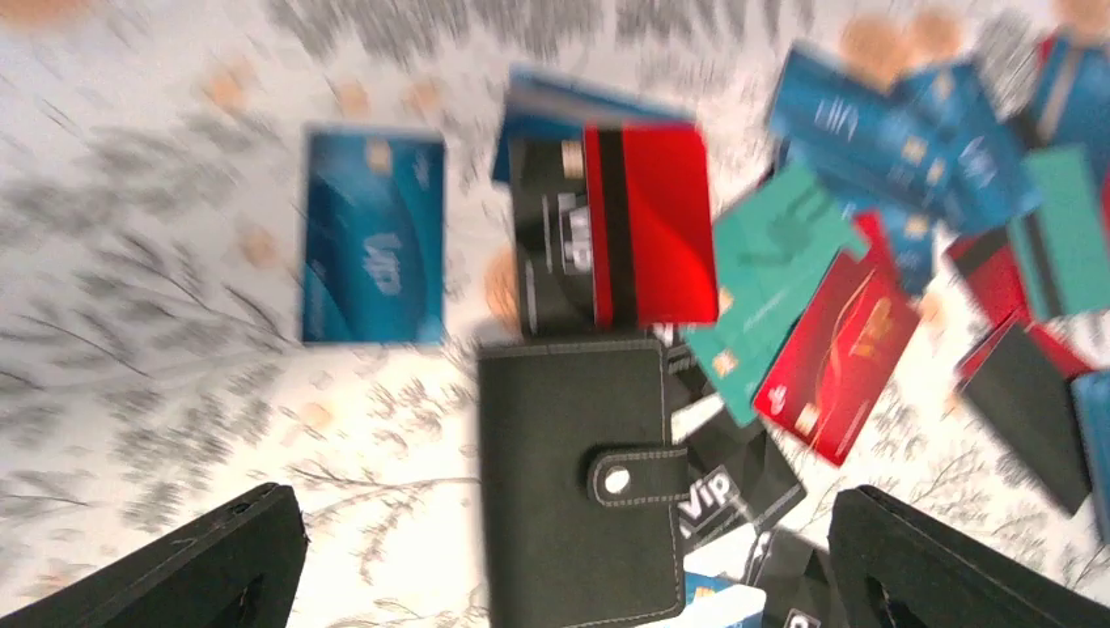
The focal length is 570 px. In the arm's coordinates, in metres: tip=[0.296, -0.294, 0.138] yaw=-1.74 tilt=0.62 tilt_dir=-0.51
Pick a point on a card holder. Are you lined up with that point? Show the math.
Card holder: pixel (584, 465)
Spot straight below the gripper: (496, 451)
Error right in the picture ≈ 0.032 m
Error up in the picture ≈ -0.005 m
Picture right, in the arm's axes = (cos(yaw), sin(yaw)) = (cos(-1.74), sin(-1.74)) = (-0.168, -0.986)
Picture up, in the arm's axes = (-sin(yaw), cos(yaw)) = (0.986, -0.168)
Move = error right × picture right + error up × picture up = 0.032 × (-0.168, -0.986) + (-0.005) × (0.986, -0.168) = (-0.010, -0.031) m
Target = tip + move = (0.296, -0.294) + (-0.010, -0.031) = (0.286, -0.325) m
Length of the move = √((-0.010)² + (-0.031)²) = 0.033 m
Lined up (within 0.02 m)? 0.033 ≥ 0.02, so no
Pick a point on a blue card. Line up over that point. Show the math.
Blue card: pixel (376, 166)
Spot straight below the gripper: (496, 451)
Error right in the picture ≈ -0.047 m
Error up in the picture ≈ 0.111 m
Picture right, in the arm's axes = (cos(yaw), sin(yaw)) = (cos(-1.74), sin(-1.74)) = (-0.168, -0.986)
Picture up, in the arm's axes = (-sin(yaw), cos(yaw)) = (0.986, -0.168)
Move = error right × picture right + error up × picture up = -0.047 × (-0.168, -0.986) + 0.111 × (0.986, -0.168) = (0.117, 0.028) m
Target = tip + move = (0.296, -0.294) + (0.117, 0.028) = (0.413, -0.266) m
Length of the move = √(0.117² + 0.028²) = 0.120 m
Lined up before the move (within 0.02 m)? 0.120 ≥ 0.02, so no
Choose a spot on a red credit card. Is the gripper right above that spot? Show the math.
Red credit card: pixel (818, 391)
Spot straight below the gripper: (496, 451)
Error right in the picture ≈ 0.144 m
Error up in the picture ≈ 0.020 m
Picture right, in the arm's axes = (cos(yaw), sin(yaw)) = (cos(-1.74), sin(-1.74)) = (-0.168, -0.986)
Picture up, in the arm's axes = (-sin(yaw), cos(yaw)) = (0.986, -0.168)
Move = error right × picture right + error up × picture up = 0.144 × (-0.168, -0.986) + 0.020 × (0.986, -0.168) = (-0.004, -0.145) m
Target = tip + move = (0.296, -0.294) + (-0.004, -0.145) = (0.292, -0.439) m
Length of the move = √((-0.004)² + (-0.145)²) = 0.145 m
Lined up (within 0.02 m)? 0.145 ≥ 0.02, so no
